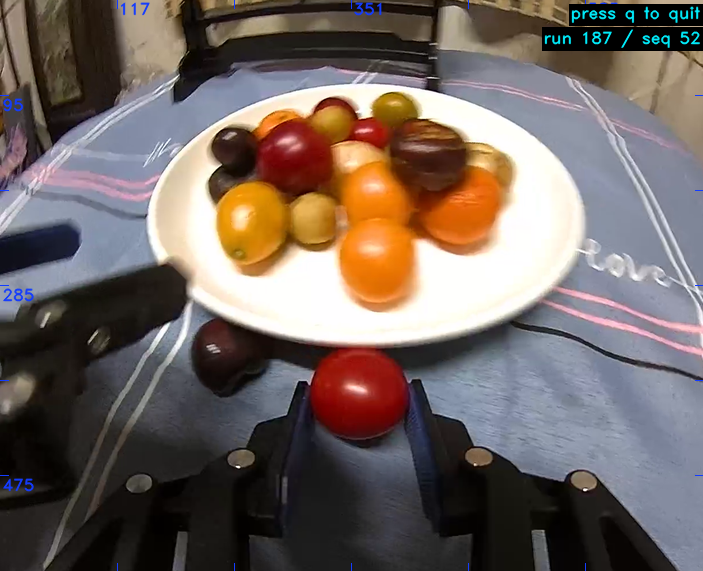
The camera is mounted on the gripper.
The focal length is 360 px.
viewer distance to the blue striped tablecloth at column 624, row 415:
11.8 centimetres
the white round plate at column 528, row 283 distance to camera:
13.8 centimetres
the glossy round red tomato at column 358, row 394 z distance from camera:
10.5 centimetres
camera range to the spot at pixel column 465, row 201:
16.0 centimetres
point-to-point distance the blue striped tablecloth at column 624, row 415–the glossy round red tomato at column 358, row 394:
12.6 centimetres
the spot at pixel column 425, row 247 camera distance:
18.4 centimetres
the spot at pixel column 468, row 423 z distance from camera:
12.7 centimetres
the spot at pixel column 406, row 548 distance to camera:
9.7 centimetres
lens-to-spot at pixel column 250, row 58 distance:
41.5 centimetres
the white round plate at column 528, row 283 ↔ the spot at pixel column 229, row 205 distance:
13.9 centimetres
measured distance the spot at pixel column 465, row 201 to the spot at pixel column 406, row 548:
15.0 centimetres
